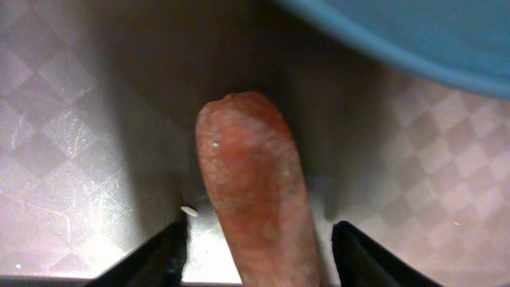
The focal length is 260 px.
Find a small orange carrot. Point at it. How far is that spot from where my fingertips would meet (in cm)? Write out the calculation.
Where the fingertips would meet: at (254, 235), depth ~ 9.5 cm
Small orange carrot: at (254, 183), depth ~ 6.6 cm
Ahead = object depth - fingertip depth = 6.6 - 9.5 = -2.9 cm
Right of the fingertips ~ 0.0 cm
Down from the fingertips ~ -2.4 cm
Straight-line distance = sqrt(ahead**2 + right**2 + down**2) = sqrt((-2.9)**2 + 0.0**2 + (-2.4)**2) = 3.8 cm
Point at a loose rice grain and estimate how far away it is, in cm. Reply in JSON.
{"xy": [190, 211], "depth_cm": 9.4}
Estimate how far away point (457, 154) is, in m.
0.104
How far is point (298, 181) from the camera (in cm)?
7.2
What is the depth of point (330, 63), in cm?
8.7
